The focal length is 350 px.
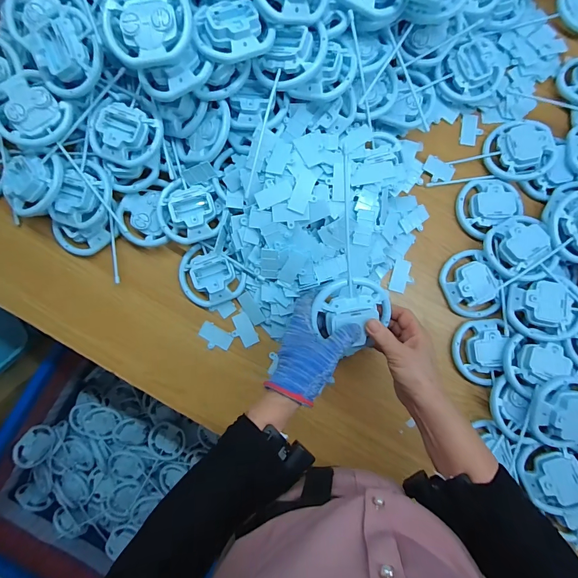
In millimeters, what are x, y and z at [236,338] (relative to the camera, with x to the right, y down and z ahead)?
(-83, 79, 552)

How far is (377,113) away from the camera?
53.6 centimetres

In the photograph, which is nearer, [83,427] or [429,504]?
[429,504]

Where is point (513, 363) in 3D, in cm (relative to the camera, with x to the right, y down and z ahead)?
(34.1, 11.3, 52.5)

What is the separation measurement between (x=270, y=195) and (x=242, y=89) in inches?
6.11

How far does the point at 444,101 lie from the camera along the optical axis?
58.1 centimetres

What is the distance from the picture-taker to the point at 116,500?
101.5cm

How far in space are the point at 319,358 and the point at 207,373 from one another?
9.30 inches

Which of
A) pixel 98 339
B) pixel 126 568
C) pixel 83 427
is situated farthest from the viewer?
pixel 83 427

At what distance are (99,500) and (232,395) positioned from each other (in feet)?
2.62

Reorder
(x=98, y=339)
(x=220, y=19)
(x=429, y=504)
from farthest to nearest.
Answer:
(x=98, y=339)
(x=220, y=19)
(x=429, y=504)

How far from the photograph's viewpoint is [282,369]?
16.14 inches

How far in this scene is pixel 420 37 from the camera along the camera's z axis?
1.781 feet

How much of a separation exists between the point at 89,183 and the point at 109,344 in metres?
0.25

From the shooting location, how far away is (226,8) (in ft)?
1.43

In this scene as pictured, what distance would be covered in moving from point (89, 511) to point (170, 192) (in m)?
1.07

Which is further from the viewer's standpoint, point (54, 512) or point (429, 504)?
point (54, 512)

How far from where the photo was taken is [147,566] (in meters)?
0.33

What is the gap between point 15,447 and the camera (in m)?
0.91

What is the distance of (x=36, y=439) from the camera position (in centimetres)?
96.1

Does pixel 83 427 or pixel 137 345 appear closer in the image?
pixel 137 345

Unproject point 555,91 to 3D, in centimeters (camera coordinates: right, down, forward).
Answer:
(46.0, -34.1, 59.9)

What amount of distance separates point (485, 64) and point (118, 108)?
21.99 inches
